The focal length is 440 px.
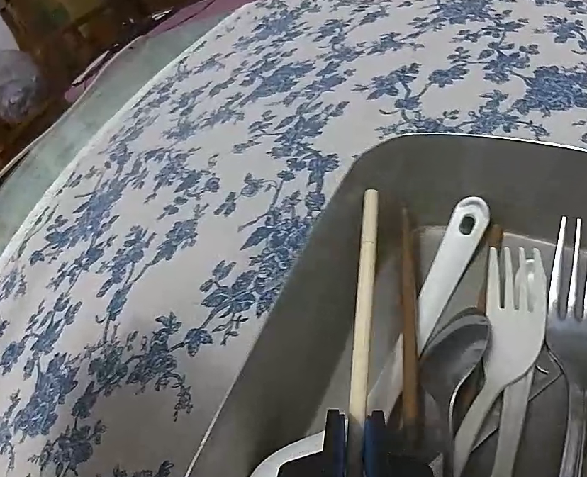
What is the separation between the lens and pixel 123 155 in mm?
406

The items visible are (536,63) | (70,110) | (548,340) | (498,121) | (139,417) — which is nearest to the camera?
(548,340)

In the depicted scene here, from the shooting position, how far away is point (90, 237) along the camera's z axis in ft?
1.111

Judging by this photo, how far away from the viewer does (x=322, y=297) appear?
0.159 metres

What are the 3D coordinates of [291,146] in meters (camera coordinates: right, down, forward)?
(-0.002, -0.064, 0.297)

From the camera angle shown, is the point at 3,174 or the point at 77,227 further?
the point at 3,174

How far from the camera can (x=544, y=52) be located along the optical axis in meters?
0.273

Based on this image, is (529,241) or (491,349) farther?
(529,241)

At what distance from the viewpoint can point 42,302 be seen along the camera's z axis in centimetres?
31.4

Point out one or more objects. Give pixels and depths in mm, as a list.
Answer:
- metal fork (576, 322): 140 mm
- metal spoon (463, 344): 148 mm
- white spoon handle (456, 259): 174 mm
- white plastic fork (522, 313): 145 mm
- steel tray (498, 145): 150 mm
- brown chopstick (410, 322): 161 mm

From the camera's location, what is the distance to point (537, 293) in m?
0.148

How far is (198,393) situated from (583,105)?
0.905 ft

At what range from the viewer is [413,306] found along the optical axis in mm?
166

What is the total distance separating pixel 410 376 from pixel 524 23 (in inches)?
13.11

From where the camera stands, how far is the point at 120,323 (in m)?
0.251

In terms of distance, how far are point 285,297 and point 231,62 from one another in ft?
1.299

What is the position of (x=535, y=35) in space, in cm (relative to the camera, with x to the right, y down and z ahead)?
(18.8, -17.9, 29.4)

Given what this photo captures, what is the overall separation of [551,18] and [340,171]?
262 millimetres
